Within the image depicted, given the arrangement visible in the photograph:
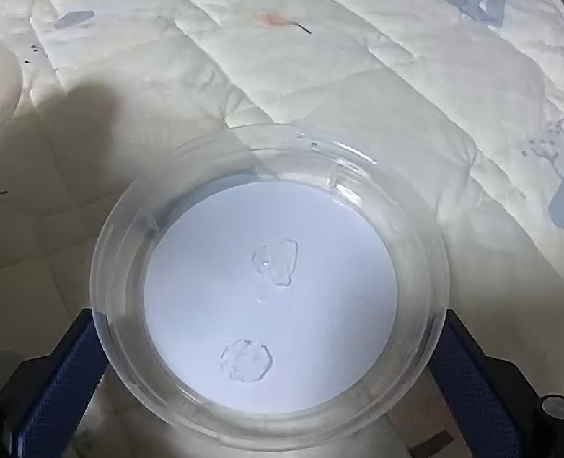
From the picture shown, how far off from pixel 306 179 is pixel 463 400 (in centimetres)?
8.6

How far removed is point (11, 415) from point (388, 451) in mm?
91

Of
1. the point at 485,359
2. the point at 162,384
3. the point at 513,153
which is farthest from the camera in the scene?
the point at 513,153

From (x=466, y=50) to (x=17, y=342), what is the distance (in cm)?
22.3

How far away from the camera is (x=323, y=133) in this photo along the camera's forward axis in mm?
159

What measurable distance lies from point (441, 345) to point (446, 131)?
0.296 feet

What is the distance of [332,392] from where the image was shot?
0.113 metres

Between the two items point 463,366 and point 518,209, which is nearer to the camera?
point 463,366

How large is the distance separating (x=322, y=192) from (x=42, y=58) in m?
0.153

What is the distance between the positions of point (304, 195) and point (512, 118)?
0.101 m

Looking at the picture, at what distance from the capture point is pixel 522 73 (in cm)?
18.4

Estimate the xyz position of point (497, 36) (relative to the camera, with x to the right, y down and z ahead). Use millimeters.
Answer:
(115, -99, 199)

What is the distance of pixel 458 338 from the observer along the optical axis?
3.91 inches

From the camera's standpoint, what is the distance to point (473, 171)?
15.3 cm

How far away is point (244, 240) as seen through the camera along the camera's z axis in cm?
13.5

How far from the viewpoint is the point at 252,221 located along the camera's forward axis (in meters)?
0.138

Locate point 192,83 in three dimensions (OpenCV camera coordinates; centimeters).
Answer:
(-3.7, -5.9, 17.2)

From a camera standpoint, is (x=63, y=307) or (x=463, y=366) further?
(x=63, y=307)

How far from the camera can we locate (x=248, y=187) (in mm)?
145

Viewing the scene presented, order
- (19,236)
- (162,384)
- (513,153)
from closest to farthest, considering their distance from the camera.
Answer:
(162,384) < (19,236) < (513,153)

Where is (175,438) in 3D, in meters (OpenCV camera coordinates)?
(-0.027, 0.056, 0.106)

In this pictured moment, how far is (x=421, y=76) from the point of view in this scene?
0.585 ft

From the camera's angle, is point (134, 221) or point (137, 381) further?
point (134, 221)
